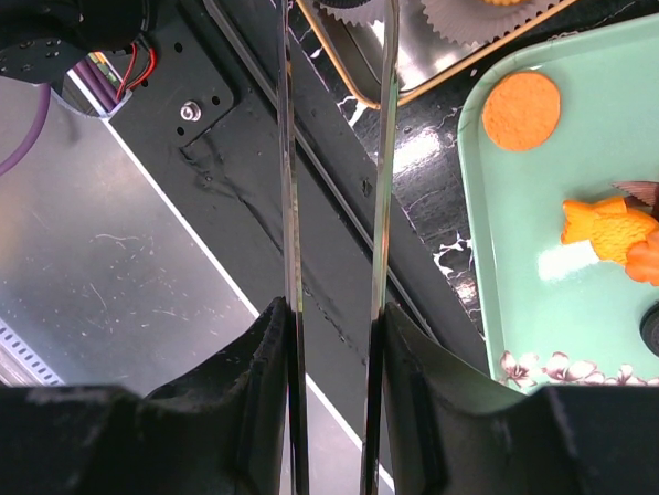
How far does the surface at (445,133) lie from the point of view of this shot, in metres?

approx. 0.268 meters

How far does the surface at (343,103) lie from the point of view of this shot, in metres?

approx. 0.280 meters

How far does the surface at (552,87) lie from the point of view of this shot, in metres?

approx. 0.229 meters

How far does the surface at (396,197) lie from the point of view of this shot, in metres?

approx. 0.299 meters

